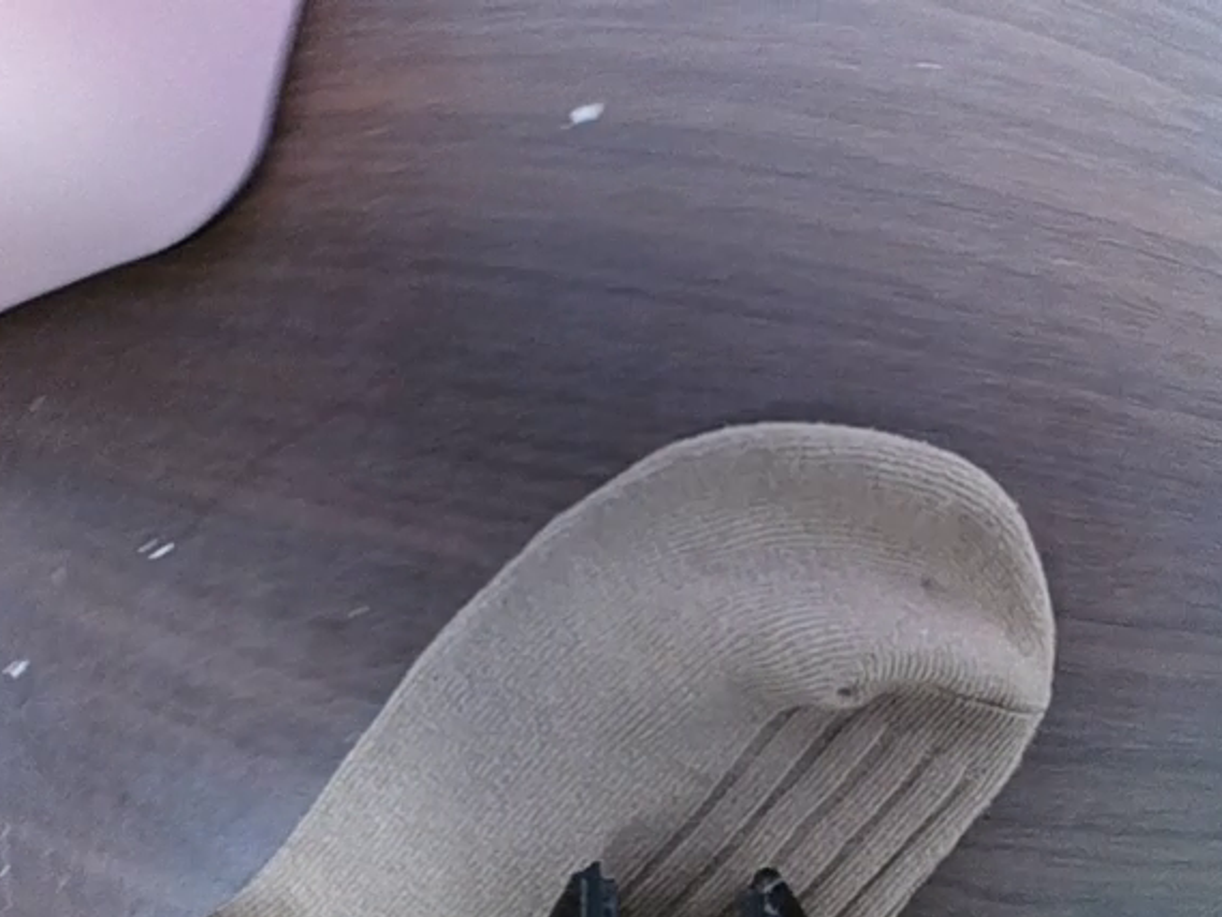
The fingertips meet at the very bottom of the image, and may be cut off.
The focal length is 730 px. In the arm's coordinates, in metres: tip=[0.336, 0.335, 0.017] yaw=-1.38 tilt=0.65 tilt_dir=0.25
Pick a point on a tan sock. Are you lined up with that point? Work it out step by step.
Tan sock: at (767, 656)
Where the gripper would land, going straight down: (678, 896)
Error right in the image ≈ 0.013 m
Error up in the image ≈ 0.034 m
Image right, in the arm's axes = (cos(yaw), sin(yaw)) = (cos(-1.38), sin(-1.38)) = (0.190, -0.982)
Image up, in the arm's axes = (-sin(yaw), cos(yaw)) = (0.982, 0.190)
Move = error right × image right + error up × image up = 0.013 × (0.190, -0.982) + 0.034 × (0.982, 0.190) = (0.036, -0.006) m
Target = tip + move = (0.336, 0.335) + (0.036, -0.006) = (0.372, 0.329) m
Distance to move = √(0.036² + (-0.006)²) = 0.036 m
Lined up (within 0.02 m)? 0.036 ≥ 0.02, so no
